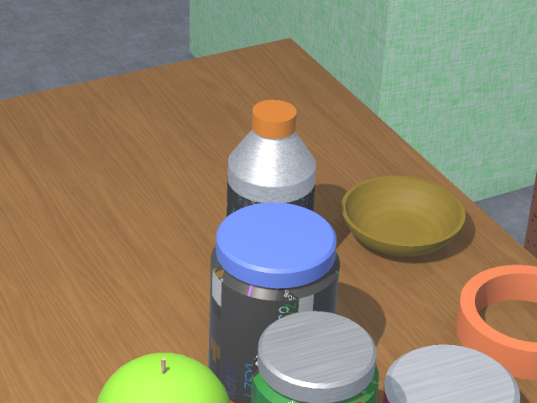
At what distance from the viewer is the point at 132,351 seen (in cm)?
96.0

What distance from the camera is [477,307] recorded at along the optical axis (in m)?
1.006

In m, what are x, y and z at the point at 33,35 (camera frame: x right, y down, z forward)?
(-0.520, -0.367, 3.164)

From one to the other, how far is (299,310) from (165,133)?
0.362 meters

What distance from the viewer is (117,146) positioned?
117.3 centimetres

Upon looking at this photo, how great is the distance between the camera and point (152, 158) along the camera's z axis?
1160mm

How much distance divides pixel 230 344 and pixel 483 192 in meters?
1.836

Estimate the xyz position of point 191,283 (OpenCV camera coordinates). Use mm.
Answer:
(-55, 59, 1025)

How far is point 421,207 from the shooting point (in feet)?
3.610

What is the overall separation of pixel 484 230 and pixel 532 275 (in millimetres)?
92

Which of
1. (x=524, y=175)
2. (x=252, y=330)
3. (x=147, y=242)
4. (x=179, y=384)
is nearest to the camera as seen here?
(x=179, y=384)

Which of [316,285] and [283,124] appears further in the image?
[283,124]

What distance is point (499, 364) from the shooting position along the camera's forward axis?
0.910m

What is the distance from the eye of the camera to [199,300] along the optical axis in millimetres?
1009

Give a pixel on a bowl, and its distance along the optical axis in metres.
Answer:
[403, 215], 1.099 metres

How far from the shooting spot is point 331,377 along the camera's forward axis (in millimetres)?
799

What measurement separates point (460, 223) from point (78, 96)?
37.2 cm

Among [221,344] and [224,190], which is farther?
[224,190]
